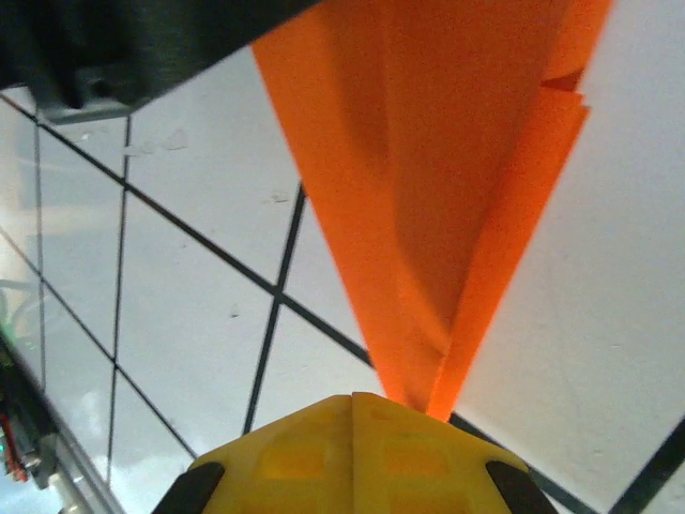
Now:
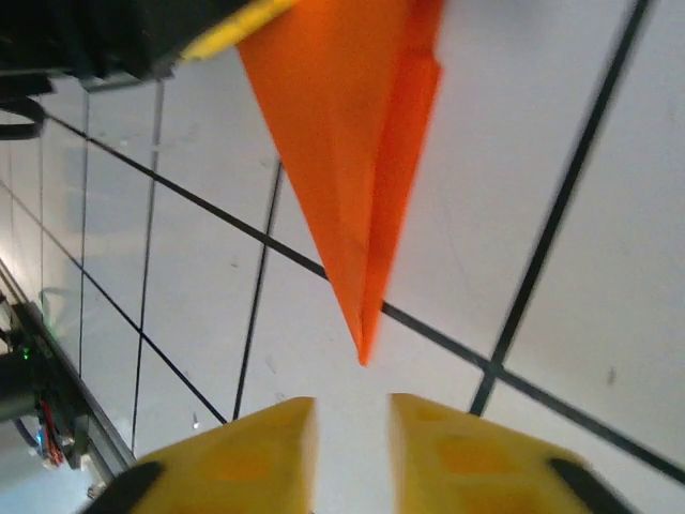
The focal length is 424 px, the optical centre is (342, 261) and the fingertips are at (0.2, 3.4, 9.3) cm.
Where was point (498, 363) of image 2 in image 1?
out of view
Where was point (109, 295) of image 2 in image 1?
[74, 312]
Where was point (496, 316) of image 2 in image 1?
[623, 467]
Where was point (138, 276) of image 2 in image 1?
[109, 301]
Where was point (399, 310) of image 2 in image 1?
[474, 425]
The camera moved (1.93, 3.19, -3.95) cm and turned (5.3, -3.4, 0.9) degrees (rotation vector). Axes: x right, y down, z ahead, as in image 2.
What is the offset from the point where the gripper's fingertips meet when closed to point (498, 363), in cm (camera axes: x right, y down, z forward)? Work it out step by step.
Same point in image 1: out of view, so can't triangulate
Estimated depth ~ 11.5 cm
Right of the camera = (x - centre x) * depth / focal length = (498 - 342) * 11.5 / 424 = 4.2 cm
Down from the camera = (y - centre y) * depth / focal length = (363 - 261) * 11.5 / 424 = 2.8 cm
From the fingertips = (right, down, depth) - fingertips = (4.2, 2.8, 11.5) - (0.2, 3.4, 9.3) = (4.0, -0.6, 2.2) cm
Between the fingers? no
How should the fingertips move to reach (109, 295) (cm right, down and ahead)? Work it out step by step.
Same point in image 1: (74, 312)
Lens distortion: small
Without the rotation = (74, 312) rotated by (-5.3, 3.4, -0.9) degrees = (105, 354)
Disparity in y = 354 - 295 = 59 px
Pixels from centre = 354 - 261 = 93 px
Depth = (focal length * move down - pixels from centre * move ahead) / disparity = (424 * 3.19 - 93 * (-3.95)) / 59 = (1352.56 - (-367.35)) / 59 = 1719.91 / 59 = 29.2 cm
Right of the camera ~ -16.2 cm
Down from the camera ~ 2.3 cm
From the fingertips = (right, down, depth) - fingertips = (-16.2, 2.3, 29.2) - (0.2, 3.4, 9.3) = (-16.4, -1.1, 19.9) cm
Between the fingers? no
